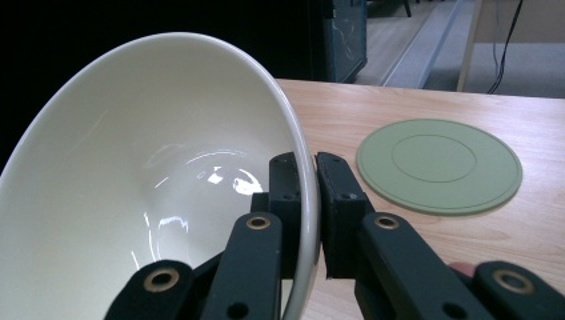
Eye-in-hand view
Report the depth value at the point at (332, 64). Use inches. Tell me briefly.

58.7 inches or so.

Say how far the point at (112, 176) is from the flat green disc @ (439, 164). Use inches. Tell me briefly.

11.8 inches

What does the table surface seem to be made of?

It seems to be light-coloured wood or a wood-look laminate.

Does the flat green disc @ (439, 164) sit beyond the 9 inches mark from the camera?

yep

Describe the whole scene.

A black gripper is holding the rim of a large, glossy off-white bowl that is tilted toward the camera. To the right, a round, flat green mat lies on a light wood-look table. Behind the table there is a dark area on the left and part of a floor with a hanging cable on the right.

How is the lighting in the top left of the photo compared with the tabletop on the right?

The top left is very dark, while the tabletop on the right is well lit.

